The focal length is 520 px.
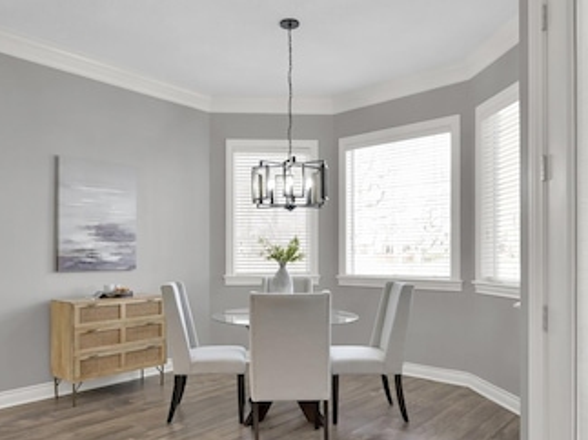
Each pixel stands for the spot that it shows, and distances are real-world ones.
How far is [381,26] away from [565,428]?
298cm

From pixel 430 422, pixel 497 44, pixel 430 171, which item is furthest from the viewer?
pixel 430 171

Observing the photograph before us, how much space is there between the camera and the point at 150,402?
390 cm

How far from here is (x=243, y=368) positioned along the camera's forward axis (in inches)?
134

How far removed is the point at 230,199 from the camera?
5.41 meters

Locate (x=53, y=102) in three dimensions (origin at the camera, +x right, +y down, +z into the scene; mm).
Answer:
(-1943, -933, 4190)

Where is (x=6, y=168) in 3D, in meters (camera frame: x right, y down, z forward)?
(-2.18, -0.38, 3.87)

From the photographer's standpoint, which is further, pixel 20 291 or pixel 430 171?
pixel 430 171

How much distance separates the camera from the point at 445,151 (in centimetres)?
482

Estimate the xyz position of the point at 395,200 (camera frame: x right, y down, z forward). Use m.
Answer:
(0.95, -0.16, 5.10)

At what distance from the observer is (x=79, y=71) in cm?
436

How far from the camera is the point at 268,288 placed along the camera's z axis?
4096mm

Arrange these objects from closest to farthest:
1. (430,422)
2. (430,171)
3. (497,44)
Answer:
(430,422), (497,44), (430,171)

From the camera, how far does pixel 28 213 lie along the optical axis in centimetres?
400

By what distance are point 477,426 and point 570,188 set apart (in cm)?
212

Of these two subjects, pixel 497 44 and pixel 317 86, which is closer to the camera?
pixel 497 44

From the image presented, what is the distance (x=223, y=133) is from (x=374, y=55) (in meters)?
1.79

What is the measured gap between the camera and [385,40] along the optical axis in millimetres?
4184

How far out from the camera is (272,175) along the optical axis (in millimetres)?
3809

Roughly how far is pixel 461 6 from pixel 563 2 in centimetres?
179

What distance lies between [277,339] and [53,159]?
2.55 metres

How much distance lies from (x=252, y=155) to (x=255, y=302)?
9.60ft
